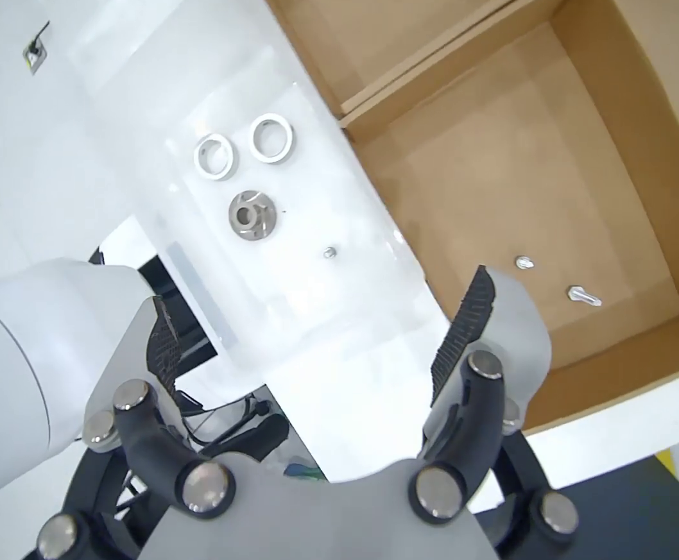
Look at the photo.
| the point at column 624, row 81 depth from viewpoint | 22.4 centimetres |
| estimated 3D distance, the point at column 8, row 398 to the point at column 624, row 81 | 60.6 centimetres |
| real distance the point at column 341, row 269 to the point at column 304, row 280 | 4.6 centimetres |
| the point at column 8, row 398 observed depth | 26.5 centimetres |
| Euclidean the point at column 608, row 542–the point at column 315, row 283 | 59.6 centimetres |
